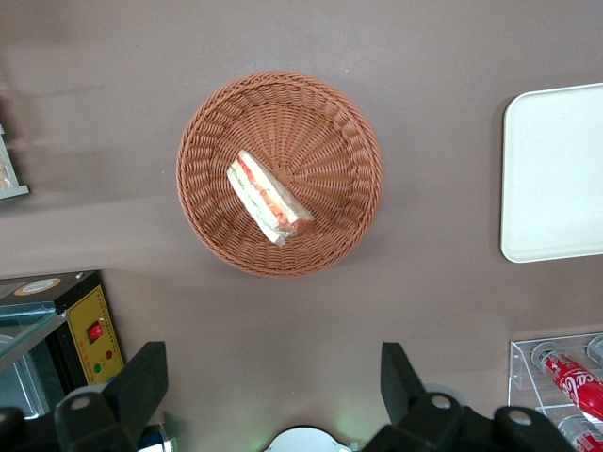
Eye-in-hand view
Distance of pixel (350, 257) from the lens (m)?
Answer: Maybe 0.606 m.
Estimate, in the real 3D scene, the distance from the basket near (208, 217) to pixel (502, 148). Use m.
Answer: Straight line: 0.460 m.
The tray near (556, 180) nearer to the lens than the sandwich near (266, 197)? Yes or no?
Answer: no
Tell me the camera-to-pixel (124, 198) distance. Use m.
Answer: That's 0.583 m.
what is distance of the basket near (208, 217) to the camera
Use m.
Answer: Its depth is about 0.557 m.
